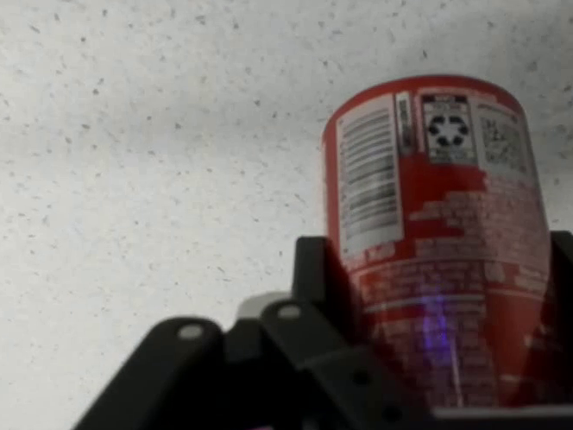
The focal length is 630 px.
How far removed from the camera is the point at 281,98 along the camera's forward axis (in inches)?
9.37

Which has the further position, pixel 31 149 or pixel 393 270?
pixel 31 149

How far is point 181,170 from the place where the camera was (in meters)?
0.275

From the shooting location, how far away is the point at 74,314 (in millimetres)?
379

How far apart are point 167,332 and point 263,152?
0.151 meters

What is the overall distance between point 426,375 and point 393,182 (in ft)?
0.143

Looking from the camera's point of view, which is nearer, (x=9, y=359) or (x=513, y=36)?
(x=513, y=36)

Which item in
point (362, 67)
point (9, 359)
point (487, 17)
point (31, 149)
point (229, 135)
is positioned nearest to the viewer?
point (487, 17)

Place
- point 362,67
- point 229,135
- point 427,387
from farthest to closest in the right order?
point 229,135, point 362,67, point 427,387

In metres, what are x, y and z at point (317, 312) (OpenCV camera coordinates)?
(0.006, 0.019, 0.123)

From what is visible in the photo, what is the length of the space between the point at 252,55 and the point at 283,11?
0.071 ft

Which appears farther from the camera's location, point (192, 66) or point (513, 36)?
point (192, 66)

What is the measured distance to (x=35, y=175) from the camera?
290 millimetres

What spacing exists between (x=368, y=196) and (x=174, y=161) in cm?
14.3

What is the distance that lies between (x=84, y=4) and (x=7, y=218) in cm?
13.9

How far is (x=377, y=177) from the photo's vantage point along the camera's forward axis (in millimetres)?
146

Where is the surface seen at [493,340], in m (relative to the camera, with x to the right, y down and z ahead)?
(0.041, 0.025, 0.124)

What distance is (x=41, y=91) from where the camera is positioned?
25.2 centimetres

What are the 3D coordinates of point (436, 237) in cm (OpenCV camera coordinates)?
(3.2, 0.5, 13.4)

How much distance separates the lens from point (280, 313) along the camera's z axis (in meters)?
0.124

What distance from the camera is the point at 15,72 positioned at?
0.809ft

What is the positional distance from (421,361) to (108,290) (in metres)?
0.262

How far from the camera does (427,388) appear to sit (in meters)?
0.122
